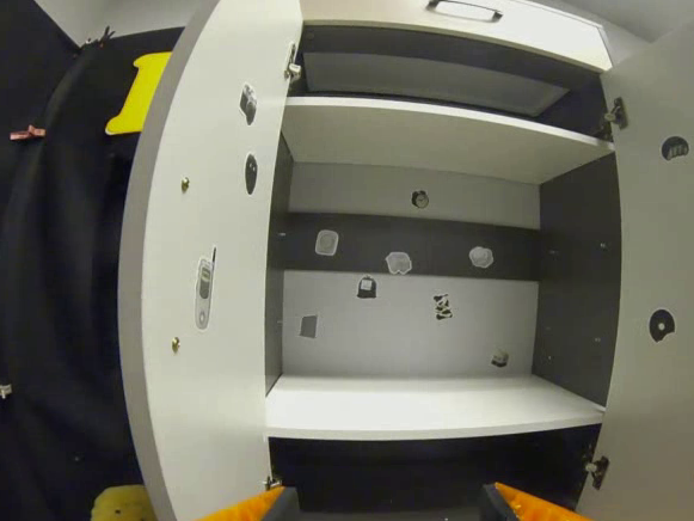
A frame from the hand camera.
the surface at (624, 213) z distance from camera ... 42.4 cm
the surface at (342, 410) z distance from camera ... 44.0 cm
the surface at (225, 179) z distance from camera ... 28.7 cm
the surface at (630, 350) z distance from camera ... 37.3 cm
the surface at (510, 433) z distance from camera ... 38.0 cm
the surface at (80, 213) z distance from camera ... 76.2 cm
